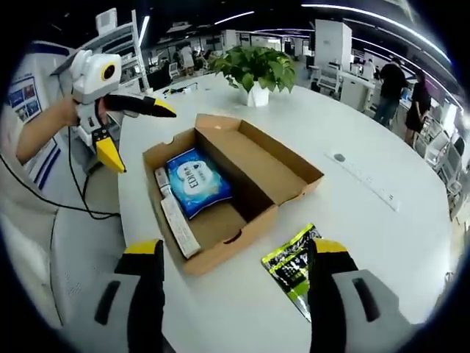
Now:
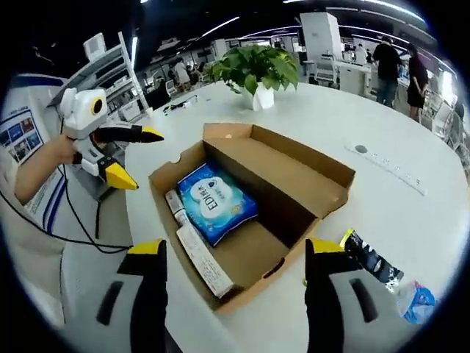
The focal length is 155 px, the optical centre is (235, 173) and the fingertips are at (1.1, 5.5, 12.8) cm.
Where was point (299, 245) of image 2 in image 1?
[256, 223]
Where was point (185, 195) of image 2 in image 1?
[172, 173]
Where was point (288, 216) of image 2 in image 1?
[253, 200]
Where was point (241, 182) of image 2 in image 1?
[222, 168]
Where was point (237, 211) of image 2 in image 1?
[213, 191]
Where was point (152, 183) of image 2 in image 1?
[145, 159]
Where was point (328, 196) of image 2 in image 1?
[290, 189]
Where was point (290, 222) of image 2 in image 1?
[254, 206]
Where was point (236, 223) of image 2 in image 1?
[211, 201]
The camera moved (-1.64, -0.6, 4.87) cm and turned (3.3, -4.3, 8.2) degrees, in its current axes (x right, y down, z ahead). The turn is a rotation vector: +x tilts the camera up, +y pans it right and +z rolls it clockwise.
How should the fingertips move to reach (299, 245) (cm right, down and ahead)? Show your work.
Match in image 1: (256, 223)
Lens distortion: too large to triangulate
Depth by eye ≈ 14.8 cm
Right of the camera ≈ 7.2 cm
Down from the camera ≈ 8.0 cm
From the fingertips = (right, down, depth) - fingertips = (7.2, 8.0, 14.8) - (1.1, 5.5, 12.8) = (6.1, 2.5, 2.0) cm
Between the fingers? no
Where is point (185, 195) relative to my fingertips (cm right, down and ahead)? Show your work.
Match in image 1: (172, 173)
Lens distortion: small
Without the rotation = (172, 173) rotated by (-3.3, 4.3, -8.2) degrees = (186, 190)
Shift in y = 190 - 195 = -5 px, too small to triangulate
Depth by eye ≈ 31.9 cm
Right of the camera ≈ -10.7 cm
Down from the camera ≈ 4.6 cm
From the fingertips = (right, down, depth) - fingertips = (-10.7, 4.6, 31.9) - (1.1, 5.5, 12.8) = (-11.8, -0.9, 19.1) cm
Between the fingers? no
